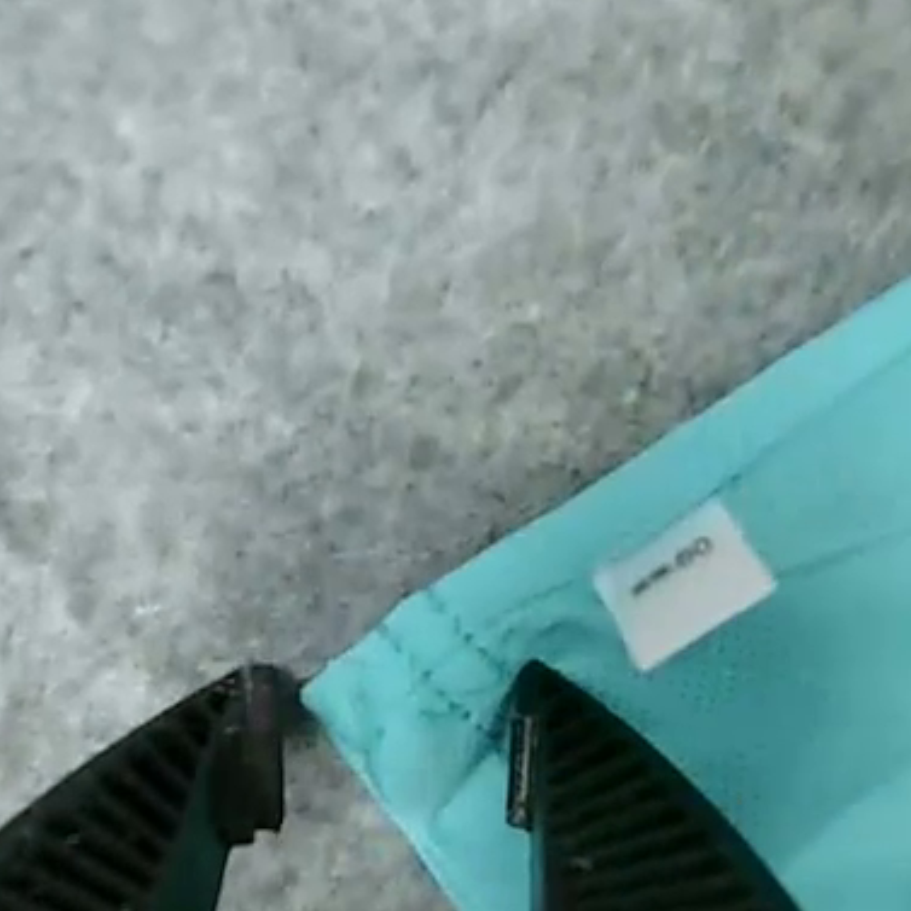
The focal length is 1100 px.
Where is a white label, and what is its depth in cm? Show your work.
Location: (685, 583)
Endpoints: (618, 622), (748, 543)
Size in pixels = sqrt((748 - 618)^2 + (622 - 543)^2) = 152 px
True size ≈ 1.6 cm
Depth = focal length * true size / size in pixels = 1100 * 1.6 / 152 = 11.6 cm
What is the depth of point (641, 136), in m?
0.111
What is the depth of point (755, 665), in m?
0.126
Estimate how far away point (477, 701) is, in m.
0.123
